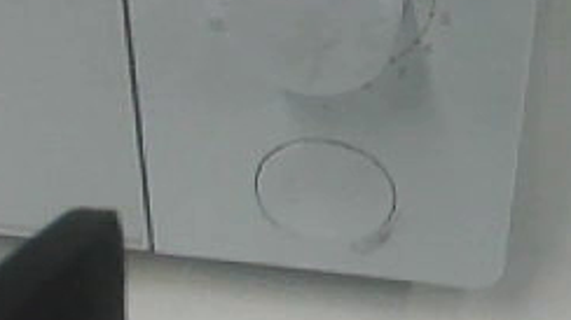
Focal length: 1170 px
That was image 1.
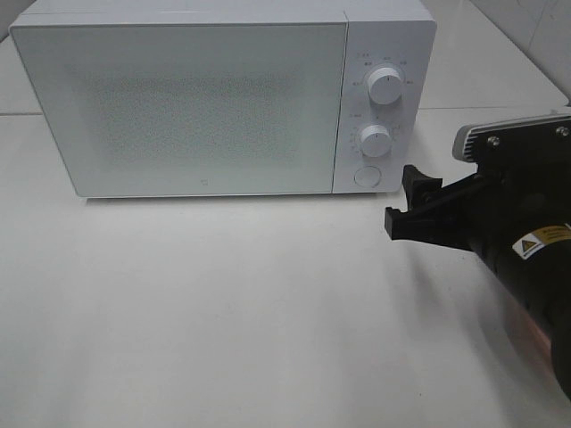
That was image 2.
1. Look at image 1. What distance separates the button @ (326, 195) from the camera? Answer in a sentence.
Relative to the camera, the button @ (326, 195) sits at a depth of 29.4 cm.
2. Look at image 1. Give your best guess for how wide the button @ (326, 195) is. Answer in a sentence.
The button @ (326, 195) is approximately 3.5 cm in width.
